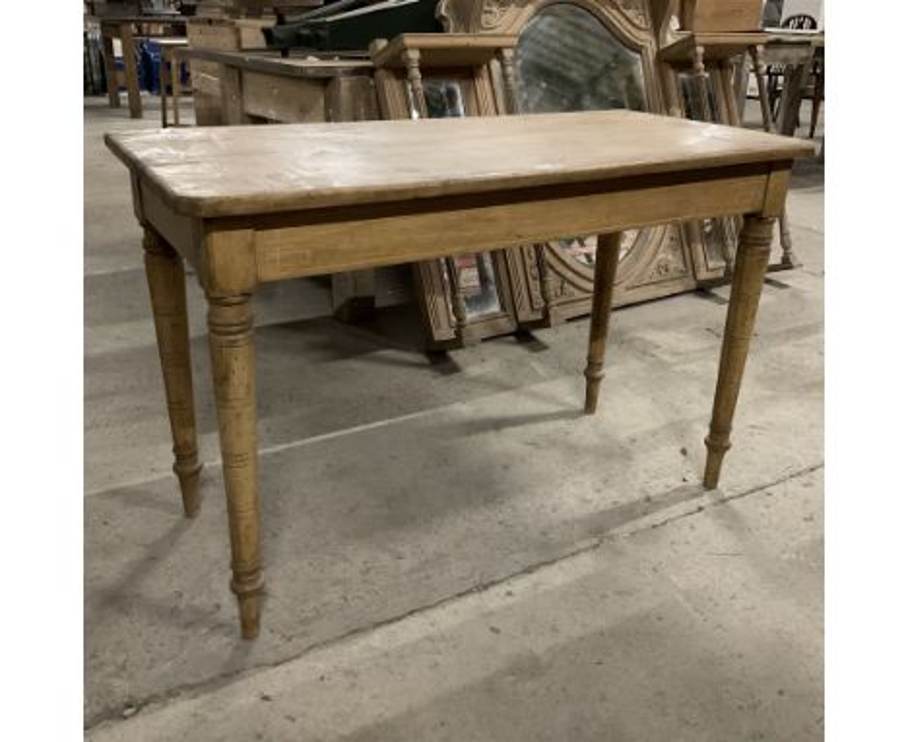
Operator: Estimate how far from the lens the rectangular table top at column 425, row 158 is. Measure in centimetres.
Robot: Maybe 214.3 centimetres.
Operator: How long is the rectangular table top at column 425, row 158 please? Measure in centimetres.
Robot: Estimated 120.0 centimetres.
